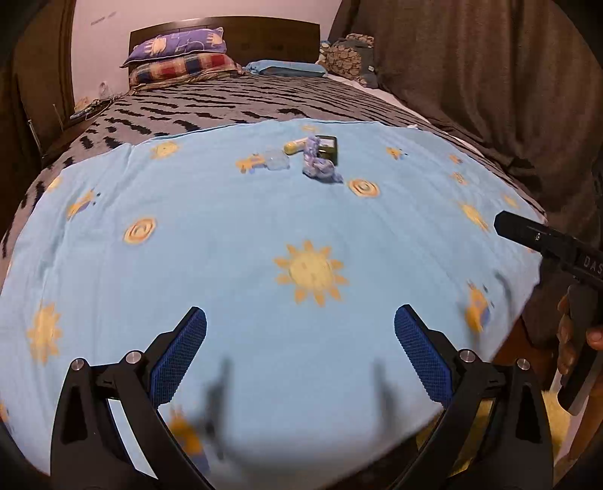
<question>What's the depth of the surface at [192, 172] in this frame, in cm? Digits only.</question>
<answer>29.5</answer>
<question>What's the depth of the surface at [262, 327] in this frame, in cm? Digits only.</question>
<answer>16.1</answer>
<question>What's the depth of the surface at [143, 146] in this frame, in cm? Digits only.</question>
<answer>34.7</answer>
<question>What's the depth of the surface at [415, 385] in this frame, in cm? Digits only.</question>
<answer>13.9</answer>
